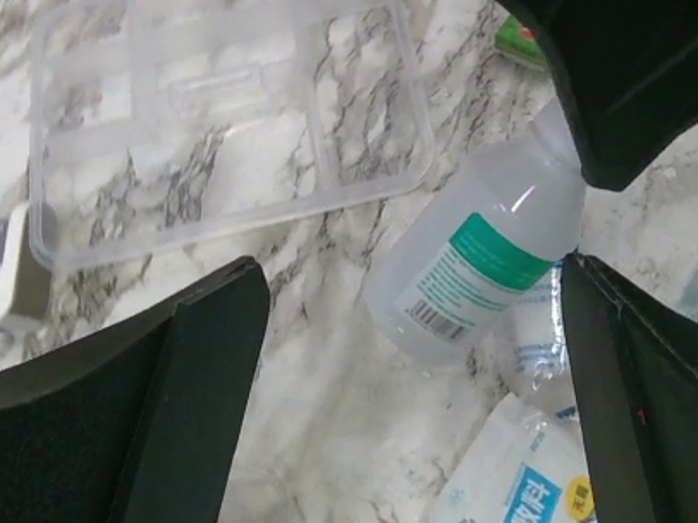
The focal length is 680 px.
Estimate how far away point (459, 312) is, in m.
0.215
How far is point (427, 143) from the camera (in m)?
0.349
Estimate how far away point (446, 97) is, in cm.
35.7
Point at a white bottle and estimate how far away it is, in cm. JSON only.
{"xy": [501, 221], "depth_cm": 20.1}
